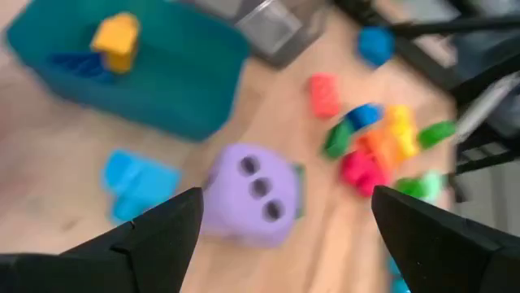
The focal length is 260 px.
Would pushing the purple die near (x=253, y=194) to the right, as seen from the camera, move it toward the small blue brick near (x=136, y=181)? no
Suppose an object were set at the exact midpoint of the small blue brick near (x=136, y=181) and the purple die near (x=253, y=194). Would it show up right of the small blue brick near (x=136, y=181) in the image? yes
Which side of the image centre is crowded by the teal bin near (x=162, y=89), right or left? left
